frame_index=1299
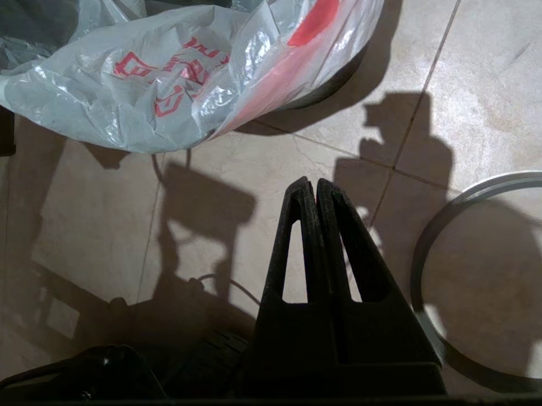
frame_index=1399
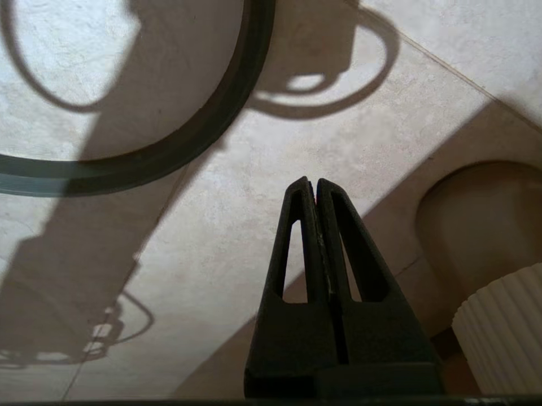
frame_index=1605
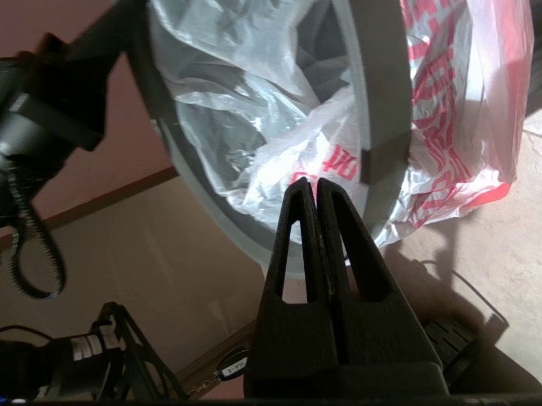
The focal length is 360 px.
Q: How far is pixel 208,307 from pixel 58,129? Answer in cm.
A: 92.1 centimeters
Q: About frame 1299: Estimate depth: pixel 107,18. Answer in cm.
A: 26.8 centimeters
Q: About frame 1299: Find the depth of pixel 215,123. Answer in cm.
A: 18.8 centimeters
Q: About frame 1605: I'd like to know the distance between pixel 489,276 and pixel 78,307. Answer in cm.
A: 85.0 centimeters
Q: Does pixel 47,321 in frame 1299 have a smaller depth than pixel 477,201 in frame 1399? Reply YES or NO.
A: NO
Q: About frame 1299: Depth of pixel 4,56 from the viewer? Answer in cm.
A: 26.1 centimeters
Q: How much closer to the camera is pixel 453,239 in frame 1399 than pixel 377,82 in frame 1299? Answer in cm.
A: 10.0 centimeters
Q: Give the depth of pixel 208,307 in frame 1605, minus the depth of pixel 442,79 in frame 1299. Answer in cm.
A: 71.1 centimeters
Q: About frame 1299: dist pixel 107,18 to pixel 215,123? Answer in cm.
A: 15.1 centimeters
